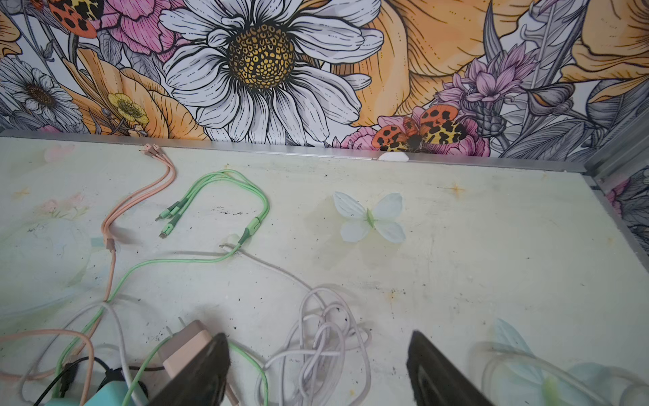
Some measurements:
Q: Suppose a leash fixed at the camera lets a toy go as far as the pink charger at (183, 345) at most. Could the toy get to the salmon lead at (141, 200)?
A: no
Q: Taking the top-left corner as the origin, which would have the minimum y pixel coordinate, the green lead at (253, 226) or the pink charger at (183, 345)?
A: the green lead
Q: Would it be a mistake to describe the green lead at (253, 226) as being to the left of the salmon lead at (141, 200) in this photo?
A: yes
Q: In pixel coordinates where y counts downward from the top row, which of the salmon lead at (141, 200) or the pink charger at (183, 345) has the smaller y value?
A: the salmon lead
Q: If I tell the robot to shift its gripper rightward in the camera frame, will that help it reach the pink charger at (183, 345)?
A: no
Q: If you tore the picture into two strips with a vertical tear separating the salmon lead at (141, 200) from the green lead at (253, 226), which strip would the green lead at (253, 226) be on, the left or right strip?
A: right
